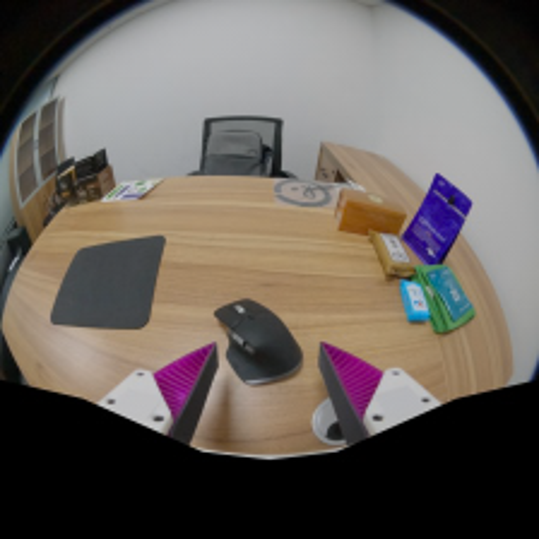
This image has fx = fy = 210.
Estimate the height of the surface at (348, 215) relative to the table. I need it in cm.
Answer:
4.2cm
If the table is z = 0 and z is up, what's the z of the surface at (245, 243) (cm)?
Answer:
0.0cm
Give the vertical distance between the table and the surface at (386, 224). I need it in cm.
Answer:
4.0cm
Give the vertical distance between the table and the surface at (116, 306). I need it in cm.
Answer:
0.0cm
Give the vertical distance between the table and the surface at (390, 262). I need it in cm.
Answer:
3.1cm
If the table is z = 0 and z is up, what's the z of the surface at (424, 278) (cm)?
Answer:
2.2cm
